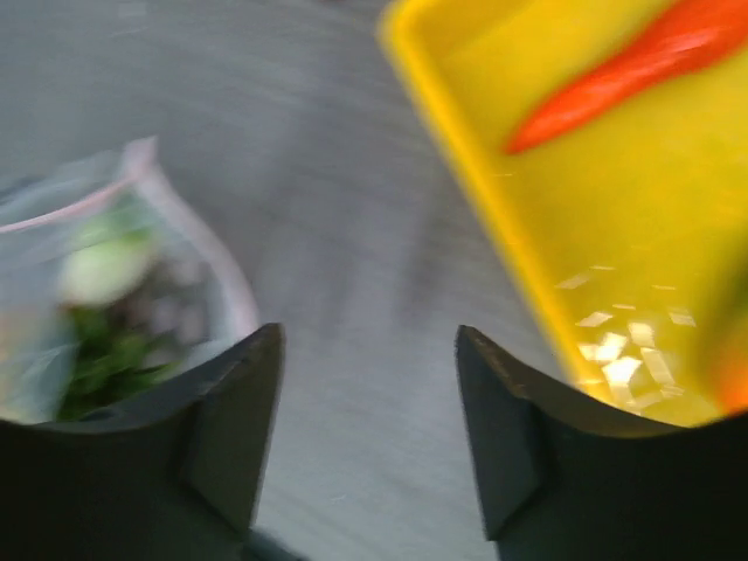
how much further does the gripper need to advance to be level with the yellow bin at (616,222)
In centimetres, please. 12.3
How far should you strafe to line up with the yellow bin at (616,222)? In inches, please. right by 5.9
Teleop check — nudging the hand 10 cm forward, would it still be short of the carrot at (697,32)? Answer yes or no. yes
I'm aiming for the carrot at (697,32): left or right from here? right
